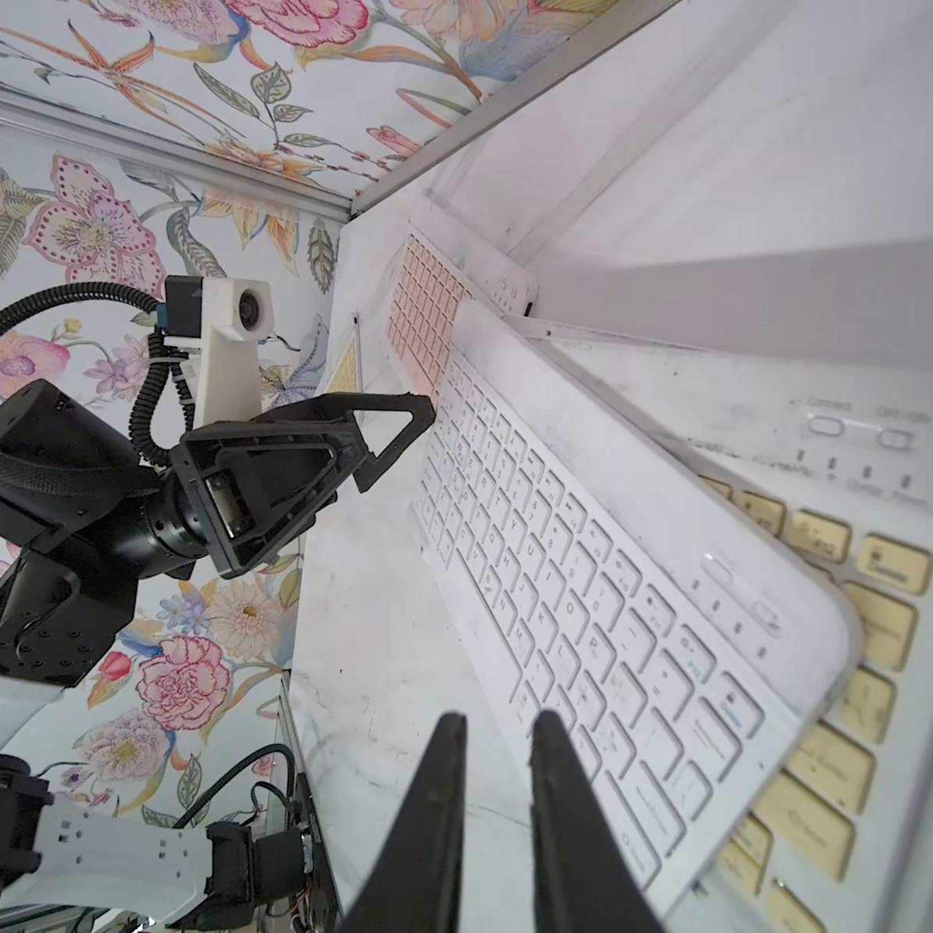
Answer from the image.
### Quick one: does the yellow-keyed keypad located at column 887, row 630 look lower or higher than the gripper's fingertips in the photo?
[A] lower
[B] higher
B

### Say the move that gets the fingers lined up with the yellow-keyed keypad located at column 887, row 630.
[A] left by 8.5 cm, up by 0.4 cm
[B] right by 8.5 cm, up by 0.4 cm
B

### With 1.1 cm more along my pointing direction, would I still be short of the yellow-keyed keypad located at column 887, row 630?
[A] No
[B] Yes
B

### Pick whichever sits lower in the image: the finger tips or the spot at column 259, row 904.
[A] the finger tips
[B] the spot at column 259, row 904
B

